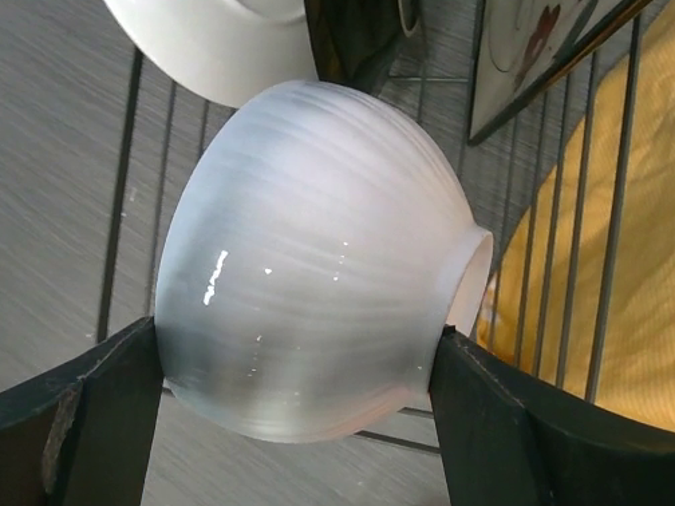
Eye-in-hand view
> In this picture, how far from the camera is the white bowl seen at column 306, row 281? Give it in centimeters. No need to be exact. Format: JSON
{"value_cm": 12}
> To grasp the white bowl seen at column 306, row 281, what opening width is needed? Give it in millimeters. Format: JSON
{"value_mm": 74}
